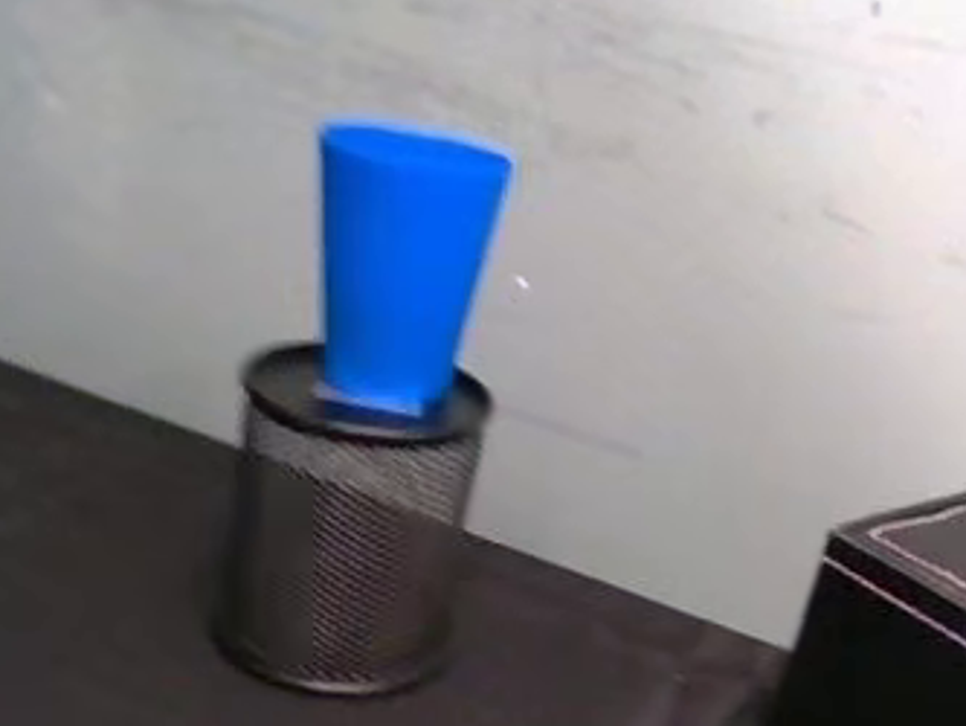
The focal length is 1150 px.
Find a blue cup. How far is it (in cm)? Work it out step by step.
Pixel: (407, 196)
Opposite edges: (323, 254), (474, 284)
Size in pixels = sqrt((474 - 323)^2 + (284 - 254)^2) = 154 px
True size ≈ 4.8 cm
Distance = focal length * true size / size in pixels = 1150 * 4.8 / 154 = 35.8 cm
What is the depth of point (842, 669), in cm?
36.1
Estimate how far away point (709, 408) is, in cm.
72.7
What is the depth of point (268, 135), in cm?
79.0
